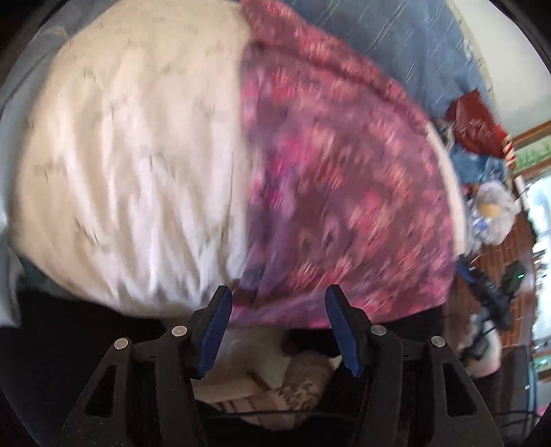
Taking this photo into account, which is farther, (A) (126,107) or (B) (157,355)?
(A) (126,107)

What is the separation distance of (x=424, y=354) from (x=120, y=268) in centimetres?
13.8

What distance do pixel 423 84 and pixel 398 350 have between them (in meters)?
0.576

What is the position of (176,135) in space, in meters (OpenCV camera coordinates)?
(-0.056, -0.054, 0.100)

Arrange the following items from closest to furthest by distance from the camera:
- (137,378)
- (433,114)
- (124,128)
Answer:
1. (137,378)
2. (124,128)
3. (433,114)

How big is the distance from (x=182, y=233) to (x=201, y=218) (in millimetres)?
13

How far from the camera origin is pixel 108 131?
8.1 cm

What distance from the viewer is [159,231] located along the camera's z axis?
0.304 ft

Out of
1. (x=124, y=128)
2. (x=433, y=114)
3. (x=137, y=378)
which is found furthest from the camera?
(x=433, y=114)

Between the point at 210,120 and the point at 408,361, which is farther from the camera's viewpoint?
the point at 210,120

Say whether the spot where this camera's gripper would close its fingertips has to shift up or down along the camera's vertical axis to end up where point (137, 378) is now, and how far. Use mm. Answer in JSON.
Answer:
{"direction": "down", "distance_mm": 21}

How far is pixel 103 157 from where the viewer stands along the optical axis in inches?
3.10

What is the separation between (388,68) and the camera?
0.305m

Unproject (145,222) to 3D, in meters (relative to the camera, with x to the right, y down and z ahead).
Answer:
(-0.064, -0.006, 0.090)

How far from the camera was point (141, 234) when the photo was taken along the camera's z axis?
88mm

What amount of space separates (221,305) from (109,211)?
73 millimetres

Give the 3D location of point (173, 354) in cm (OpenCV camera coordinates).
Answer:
(-3.7, 4.3, 6.0)

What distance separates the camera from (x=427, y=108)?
1.253ft

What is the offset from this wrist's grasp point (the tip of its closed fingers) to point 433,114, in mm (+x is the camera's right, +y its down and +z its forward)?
(429, -362, 264)

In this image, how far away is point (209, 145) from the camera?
10.8 cm

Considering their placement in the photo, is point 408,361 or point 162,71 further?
point 162,71

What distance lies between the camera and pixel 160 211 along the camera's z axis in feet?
0.306

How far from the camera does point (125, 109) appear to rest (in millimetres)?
86

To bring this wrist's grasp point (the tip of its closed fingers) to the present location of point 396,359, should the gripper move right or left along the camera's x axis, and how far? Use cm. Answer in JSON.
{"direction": "right", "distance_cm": 4.2}

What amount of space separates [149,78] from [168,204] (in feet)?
0.320

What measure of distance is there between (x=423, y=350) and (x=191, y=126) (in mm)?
161

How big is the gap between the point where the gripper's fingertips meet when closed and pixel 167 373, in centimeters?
8.7
